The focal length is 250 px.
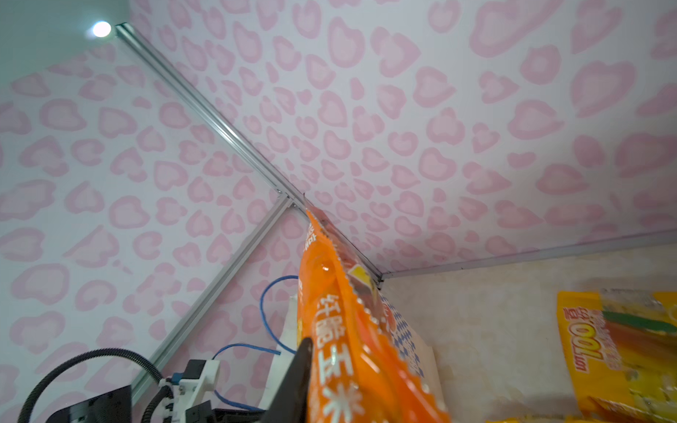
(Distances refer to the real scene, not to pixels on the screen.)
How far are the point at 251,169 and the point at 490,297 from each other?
26.01 inches

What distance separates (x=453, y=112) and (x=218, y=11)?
19.25 inches

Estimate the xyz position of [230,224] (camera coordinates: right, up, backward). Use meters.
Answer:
(-0.285, -0.032, -0.648)

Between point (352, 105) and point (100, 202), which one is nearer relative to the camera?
point (352, 105)

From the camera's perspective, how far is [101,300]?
480mm

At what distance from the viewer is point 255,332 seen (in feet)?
2.024

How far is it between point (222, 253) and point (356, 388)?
63.8 cm

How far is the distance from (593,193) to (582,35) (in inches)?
8.85

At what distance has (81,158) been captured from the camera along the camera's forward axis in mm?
518

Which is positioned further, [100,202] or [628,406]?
[100,202]

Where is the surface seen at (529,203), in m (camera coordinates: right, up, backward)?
(0.345, 0.013, -0.443)

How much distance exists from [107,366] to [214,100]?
592mm

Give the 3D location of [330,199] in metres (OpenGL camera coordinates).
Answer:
(-0.024, 0.033, -0.708)

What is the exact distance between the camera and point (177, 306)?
543 mm

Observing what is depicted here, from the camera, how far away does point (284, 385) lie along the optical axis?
0.070 metres

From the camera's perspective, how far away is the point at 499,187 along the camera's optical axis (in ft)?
1.472

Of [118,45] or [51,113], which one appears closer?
[51,113]

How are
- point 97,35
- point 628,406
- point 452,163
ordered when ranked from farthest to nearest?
1. point 97,35
2. point 452,163
3. point 628,406

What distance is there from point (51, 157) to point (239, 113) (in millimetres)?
380

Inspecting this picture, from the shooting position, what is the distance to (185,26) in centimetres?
54.4

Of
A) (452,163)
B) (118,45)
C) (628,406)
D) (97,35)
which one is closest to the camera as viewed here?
(628,406)

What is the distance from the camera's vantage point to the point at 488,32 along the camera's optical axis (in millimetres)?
321

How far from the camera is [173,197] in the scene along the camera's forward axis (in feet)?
1.941
